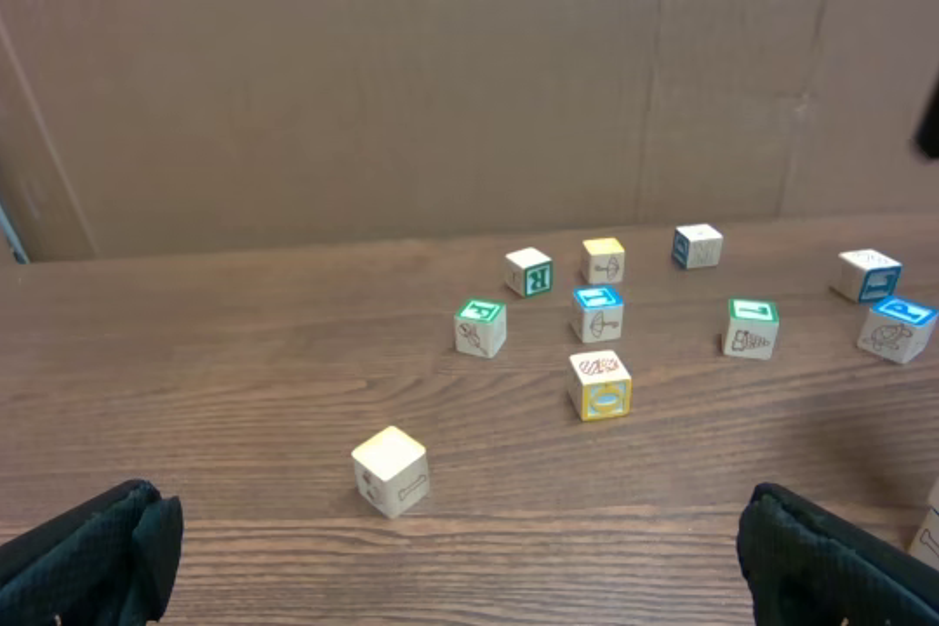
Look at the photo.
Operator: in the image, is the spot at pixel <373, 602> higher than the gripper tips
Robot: no
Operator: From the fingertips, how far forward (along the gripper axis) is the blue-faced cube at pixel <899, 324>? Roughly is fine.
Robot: 26 cm
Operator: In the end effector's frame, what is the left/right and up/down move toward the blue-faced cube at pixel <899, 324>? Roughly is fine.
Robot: right 30 cm; down 9 cm
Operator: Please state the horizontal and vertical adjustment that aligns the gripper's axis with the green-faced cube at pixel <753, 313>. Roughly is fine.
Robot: right 21 cm; down 10 cm
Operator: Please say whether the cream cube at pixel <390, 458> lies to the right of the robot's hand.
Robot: no
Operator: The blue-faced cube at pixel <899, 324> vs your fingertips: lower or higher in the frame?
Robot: higher
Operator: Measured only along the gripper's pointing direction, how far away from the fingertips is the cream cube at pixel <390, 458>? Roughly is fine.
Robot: 16 cm
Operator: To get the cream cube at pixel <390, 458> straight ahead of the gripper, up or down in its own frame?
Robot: down
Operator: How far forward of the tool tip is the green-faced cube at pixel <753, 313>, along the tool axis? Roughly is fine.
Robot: 28 cm
